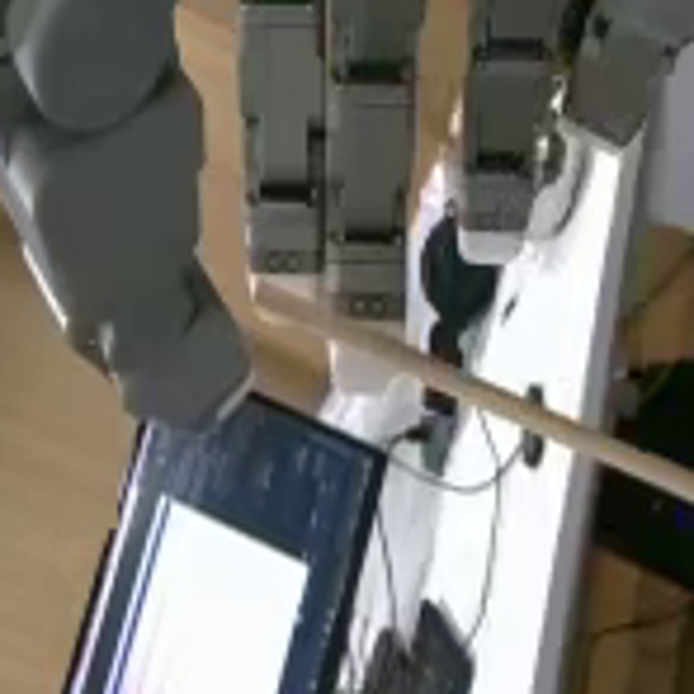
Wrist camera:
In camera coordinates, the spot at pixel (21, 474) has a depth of 246.4 cm.
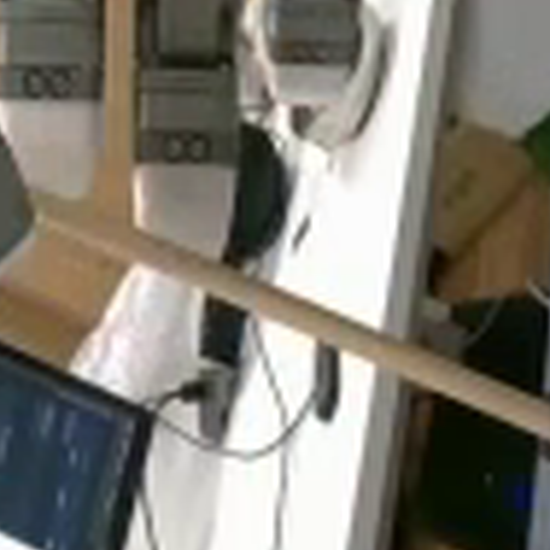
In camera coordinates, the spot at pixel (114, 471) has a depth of 83.3 cm.
